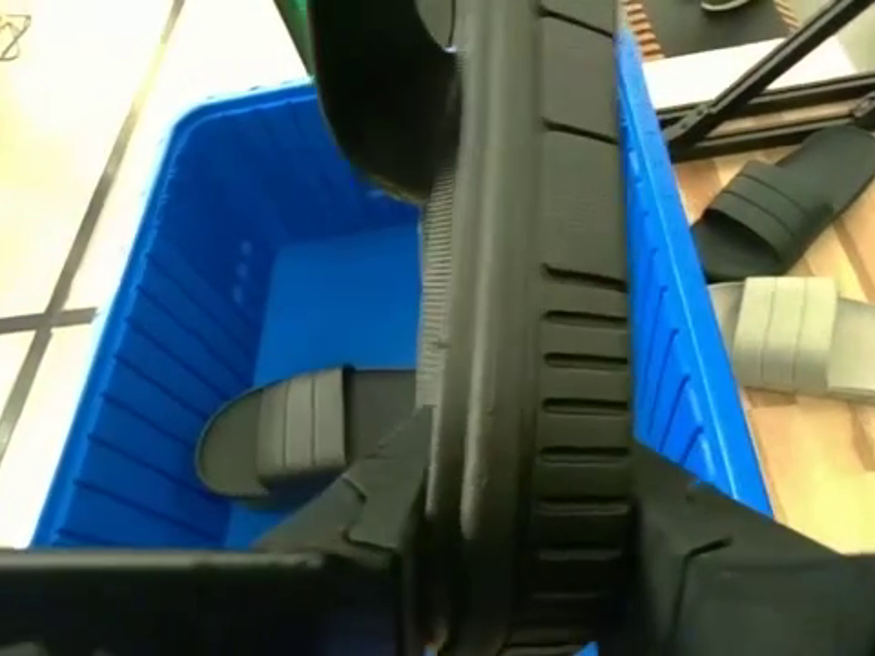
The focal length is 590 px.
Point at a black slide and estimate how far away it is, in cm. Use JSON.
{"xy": [782, 199], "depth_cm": 55.2}
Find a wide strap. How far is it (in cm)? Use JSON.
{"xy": [782, 343], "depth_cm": 48.3}
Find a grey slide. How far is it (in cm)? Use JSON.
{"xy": [819, 345], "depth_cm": 46.9}
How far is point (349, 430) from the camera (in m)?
0.48
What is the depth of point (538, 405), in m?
0.07
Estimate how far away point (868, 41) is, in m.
0.68
